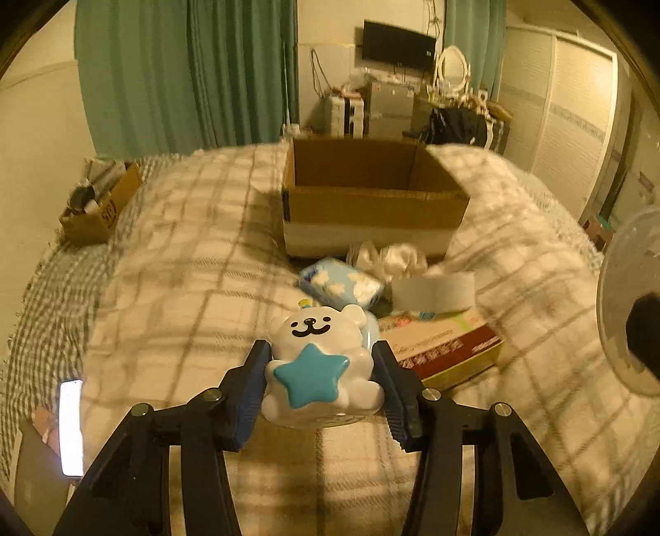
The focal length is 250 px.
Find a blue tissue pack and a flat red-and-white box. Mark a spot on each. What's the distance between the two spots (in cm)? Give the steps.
Blue tissue pack: at (342, 285), depth ≈ 23.8 cm
Flat red-and-white box: at (441, 346), depth ≈ 16.9 cm
Gap in the image plane ≈ 8.2 cm
Depth gap = 23.8 - 16.9 = 6.9 cm
Distance = √(gap in the image plane² + depth gap²) = √(8.2² + 6.9²) = 10.7 cm
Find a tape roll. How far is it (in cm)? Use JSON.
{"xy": [433, 293], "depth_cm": 19.3}
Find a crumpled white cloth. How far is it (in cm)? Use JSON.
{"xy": [392, 256], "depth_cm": 25.4}
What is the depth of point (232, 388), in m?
0.079
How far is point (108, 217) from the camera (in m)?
0.387
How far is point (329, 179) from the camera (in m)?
0.406
